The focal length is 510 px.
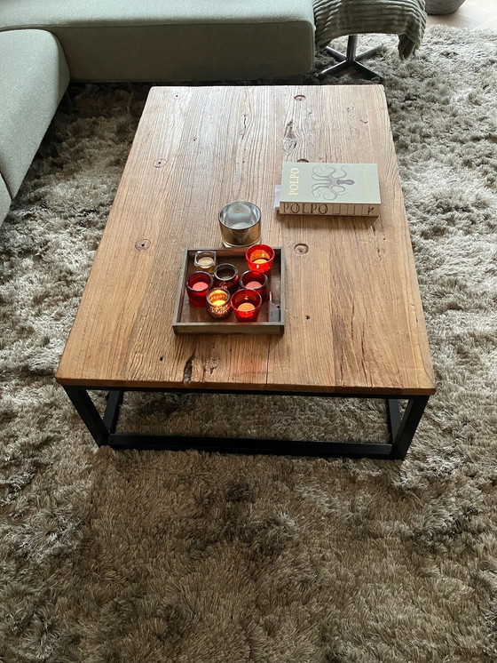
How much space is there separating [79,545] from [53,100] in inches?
68.0

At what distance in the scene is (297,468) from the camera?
1.26m

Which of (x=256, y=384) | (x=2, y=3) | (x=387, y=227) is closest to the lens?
(x=256, y=384)

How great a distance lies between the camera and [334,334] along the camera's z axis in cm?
103

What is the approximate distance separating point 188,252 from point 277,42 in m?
1.38

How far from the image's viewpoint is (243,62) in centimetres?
216

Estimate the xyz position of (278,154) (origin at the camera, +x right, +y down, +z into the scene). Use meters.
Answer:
(0.08, -0.49, 1.41)

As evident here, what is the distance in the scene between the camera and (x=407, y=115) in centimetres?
219

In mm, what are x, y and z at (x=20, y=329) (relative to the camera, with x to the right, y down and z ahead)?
(-705, -7, 1565)

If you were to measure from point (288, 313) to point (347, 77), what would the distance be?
1861mm

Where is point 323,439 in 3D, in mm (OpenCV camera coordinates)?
(196, 281, 1318)

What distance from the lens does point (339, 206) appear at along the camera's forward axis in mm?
1225

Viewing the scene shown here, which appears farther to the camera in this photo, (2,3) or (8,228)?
(2,3)

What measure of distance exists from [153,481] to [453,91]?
2134mm

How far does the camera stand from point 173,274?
1.16 metres

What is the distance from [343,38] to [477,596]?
263cm

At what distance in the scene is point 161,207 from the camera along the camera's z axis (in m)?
1.29

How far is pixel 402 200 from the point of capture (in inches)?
50.3

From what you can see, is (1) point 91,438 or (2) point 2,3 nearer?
(1) point 91,438

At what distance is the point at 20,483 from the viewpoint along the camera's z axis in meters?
1.26

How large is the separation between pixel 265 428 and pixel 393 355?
468 millimetres

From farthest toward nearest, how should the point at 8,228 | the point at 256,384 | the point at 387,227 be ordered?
the point at 8,228, the point at 387,227, the point at 256,384

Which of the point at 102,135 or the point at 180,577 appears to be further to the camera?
the point at 102,135
